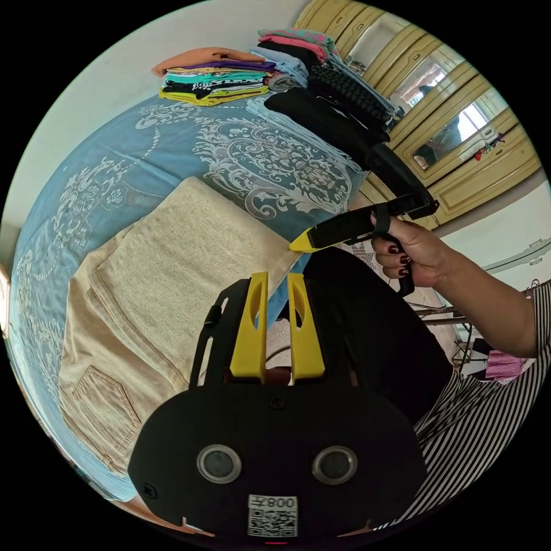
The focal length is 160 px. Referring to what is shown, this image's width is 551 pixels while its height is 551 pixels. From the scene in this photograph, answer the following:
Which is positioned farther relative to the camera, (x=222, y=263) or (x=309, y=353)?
(x=222, y=263)

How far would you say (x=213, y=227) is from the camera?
29.8 cm

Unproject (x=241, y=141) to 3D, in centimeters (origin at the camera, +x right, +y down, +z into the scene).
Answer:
(-12.4, -46.4, 40.6)

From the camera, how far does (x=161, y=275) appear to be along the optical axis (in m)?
0.259

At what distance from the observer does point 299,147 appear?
0.465 metres

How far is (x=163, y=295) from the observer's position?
0.840ft

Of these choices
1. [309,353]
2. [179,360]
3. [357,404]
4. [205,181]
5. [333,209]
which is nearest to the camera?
[357,404]

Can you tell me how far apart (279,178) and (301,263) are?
0.256 m

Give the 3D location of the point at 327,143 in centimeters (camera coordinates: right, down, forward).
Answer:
(18.6, -52.2, 46.1)

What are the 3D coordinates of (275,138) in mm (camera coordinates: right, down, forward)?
(-12, -518, 448)

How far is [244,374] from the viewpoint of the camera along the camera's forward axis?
6.1 cm

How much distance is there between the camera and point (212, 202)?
11.88 inches

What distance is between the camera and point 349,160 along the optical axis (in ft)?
1.568

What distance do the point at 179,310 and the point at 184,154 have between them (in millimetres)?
459

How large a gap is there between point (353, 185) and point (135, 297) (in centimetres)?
73.4

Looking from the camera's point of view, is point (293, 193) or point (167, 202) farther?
point (293, 193)

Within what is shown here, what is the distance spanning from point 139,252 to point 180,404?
1.122 feet

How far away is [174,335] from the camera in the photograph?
0.251 meters

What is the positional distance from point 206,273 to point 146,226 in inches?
7.16

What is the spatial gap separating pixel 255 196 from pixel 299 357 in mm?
400

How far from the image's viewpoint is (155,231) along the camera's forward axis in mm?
267

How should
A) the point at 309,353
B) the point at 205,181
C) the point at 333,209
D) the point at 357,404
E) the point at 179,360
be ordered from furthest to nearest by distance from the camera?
the point at 333,209
the point at 205,181
the point at 179,360
the point at 309,353
the point at 357,404
